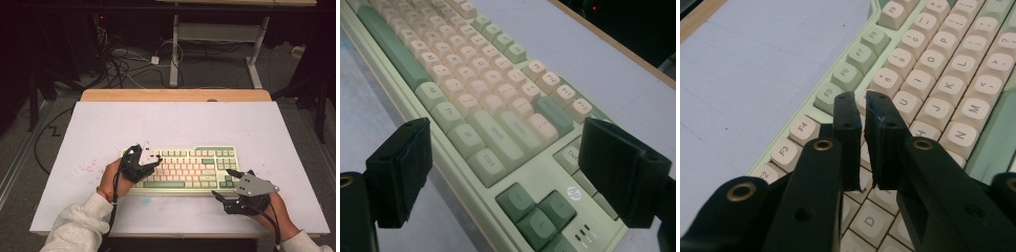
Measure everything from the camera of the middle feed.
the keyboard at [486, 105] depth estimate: 178 mm
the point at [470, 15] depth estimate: 256 mm
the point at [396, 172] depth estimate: 65 mm
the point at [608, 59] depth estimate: 379 mm
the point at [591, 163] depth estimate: 97 mm
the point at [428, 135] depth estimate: 94 mm
